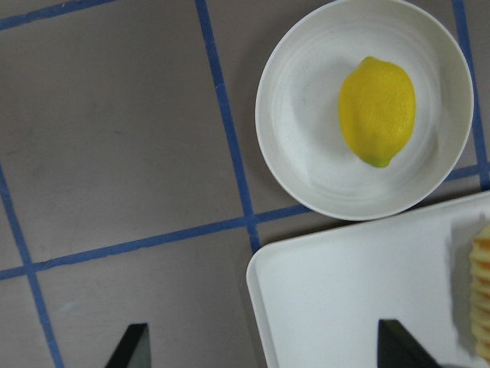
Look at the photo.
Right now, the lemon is 22.5 cm from the gripper tips.
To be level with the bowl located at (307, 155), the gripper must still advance 21.7 cm.
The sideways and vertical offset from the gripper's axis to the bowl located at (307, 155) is 6.1 cm to the right and 7.2 cm up.
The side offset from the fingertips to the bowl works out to 6.1 cm to the right.
